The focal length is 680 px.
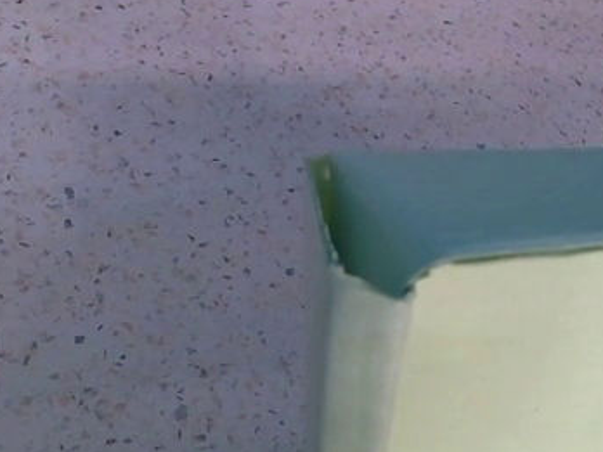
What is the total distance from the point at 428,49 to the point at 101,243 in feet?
0.574

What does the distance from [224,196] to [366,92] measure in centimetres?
8.4

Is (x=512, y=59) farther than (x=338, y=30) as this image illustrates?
Yes

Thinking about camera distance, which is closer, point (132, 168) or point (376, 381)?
point (376, 381)

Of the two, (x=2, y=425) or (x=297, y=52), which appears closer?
(x=2, y=425)

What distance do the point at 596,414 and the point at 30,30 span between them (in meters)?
0.234

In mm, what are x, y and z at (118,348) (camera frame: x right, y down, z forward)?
(-57, 39, 212)

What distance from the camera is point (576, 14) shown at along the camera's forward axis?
0.357 meters

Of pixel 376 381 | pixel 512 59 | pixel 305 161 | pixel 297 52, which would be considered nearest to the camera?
pixel 376 381

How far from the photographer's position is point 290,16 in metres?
0.299

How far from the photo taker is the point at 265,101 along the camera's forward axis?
27.4 centimetres

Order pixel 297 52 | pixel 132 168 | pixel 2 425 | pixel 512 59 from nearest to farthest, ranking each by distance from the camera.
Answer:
pixel 2 425 < pixel 132 168 < pixel 297 52 < pixel 512 59

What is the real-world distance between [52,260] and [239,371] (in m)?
0.070

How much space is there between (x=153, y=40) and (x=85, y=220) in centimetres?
8.4

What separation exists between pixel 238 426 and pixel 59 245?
0.272 feet

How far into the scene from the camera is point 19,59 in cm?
25.1

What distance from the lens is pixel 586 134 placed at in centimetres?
31.7

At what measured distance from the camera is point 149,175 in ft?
0.799

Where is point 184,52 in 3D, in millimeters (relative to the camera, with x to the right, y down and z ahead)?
(-46, -68, 274)

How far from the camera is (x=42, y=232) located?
0.223m

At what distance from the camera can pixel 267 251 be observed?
0.242 meters

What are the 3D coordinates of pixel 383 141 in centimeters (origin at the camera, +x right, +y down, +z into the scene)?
(3.4, -3.5, 28.1)

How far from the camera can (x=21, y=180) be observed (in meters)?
0.230
